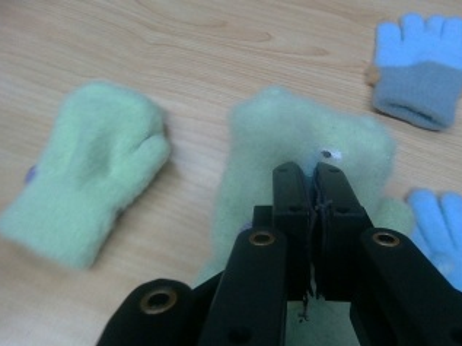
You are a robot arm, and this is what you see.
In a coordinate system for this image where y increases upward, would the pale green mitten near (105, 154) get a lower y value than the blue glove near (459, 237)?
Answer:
no
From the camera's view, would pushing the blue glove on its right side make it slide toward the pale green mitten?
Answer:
yes
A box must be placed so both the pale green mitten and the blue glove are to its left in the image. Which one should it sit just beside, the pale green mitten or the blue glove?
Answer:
the blue glove
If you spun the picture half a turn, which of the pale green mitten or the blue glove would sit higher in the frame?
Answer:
the blue glove
